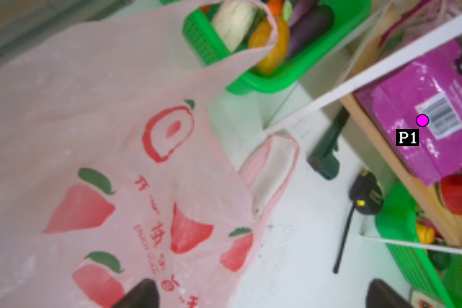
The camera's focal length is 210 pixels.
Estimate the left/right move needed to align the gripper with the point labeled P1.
Looks like 158 millimeters right.
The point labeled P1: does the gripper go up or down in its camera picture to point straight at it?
Nudge it up.
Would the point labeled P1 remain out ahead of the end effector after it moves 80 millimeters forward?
yep
